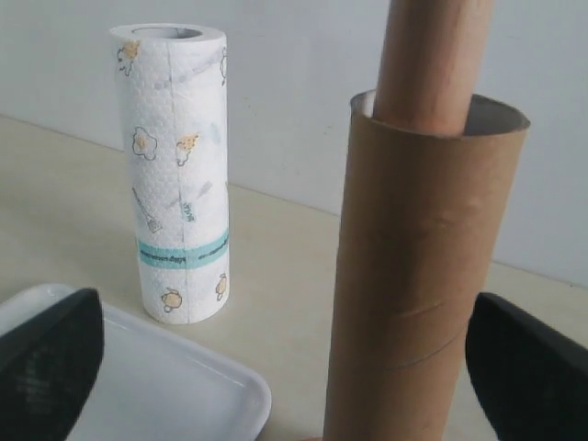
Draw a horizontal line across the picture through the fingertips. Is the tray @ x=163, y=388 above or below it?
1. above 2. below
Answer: 2. below
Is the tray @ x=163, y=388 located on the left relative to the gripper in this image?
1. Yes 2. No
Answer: 1. Yes
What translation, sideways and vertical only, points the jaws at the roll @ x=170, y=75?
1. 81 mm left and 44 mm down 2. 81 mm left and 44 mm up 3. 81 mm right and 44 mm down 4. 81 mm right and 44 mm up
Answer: 2. 81 mm left and 44 mm up
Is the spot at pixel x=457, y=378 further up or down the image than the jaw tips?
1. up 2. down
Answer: 2. down
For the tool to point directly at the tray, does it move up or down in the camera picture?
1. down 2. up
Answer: 1. down
